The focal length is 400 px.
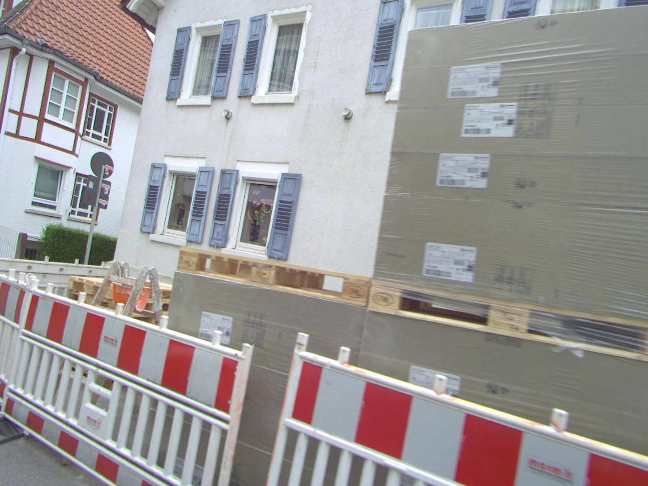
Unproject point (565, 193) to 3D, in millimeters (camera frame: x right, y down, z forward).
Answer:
(986, -194, 1705)

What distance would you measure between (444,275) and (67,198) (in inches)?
627

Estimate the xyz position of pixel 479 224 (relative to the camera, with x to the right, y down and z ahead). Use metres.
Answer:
(0.68, -0.08, 1.79)

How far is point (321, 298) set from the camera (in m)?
2.39

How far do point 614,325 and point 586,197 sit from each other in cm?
50

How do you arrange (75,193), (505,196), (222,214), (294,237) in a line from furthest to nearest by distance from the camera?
(75,193) → (222,214) → (294,237) → (505,196)

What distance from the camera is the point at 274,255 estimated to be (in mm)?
7237

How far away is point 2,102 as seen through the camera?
12342 millimetres

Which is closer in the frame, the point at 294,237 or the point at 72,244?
the point at 294,237

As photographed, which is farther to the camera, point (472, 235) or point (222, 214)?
point (222, 214)

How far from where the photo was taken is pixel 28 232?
1299 cm

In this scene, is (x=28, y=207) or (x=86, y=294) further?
(x=28, y=207)

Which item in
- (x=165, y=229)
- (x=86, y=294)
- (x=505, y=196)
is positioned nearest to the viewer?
(x=505, y=196)

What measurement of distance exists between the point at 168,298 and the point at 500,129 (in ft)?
14.9

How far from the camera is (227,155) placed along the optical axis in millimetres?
8071

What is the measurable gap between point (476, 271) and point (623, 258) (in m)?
0.52

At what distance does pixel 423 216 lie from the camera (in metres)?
1.90

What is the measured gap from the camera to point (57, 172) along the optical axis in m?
13.9

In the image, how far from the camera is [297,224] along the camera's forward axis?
7.19 m

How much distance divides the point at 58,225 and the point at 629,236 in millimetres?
16209

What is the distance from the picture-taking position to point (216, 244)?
309 inches

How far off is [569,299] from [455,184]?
0.65 meters

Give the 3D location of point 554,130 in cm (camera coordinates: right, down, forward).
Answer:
(95, -44, 172)
